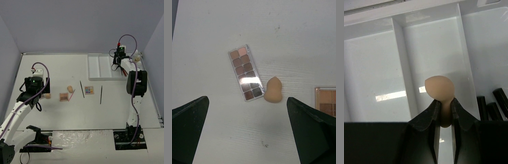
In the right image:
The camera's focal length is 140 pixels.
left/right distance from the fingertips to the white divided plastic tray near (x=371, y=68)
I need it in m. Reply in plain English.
With respect to the gripper tips, the lateral displacement of the white divided plastic tray near (x=371, y=68) is 0.105m to the left.
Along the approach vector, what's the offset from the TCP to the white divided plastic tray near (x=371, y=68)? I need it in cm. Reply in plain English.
Projected onto the approach axis, the distance from the fingertips to the white divided plastic tray near (x=371, y=68) comes to 5.5cm.
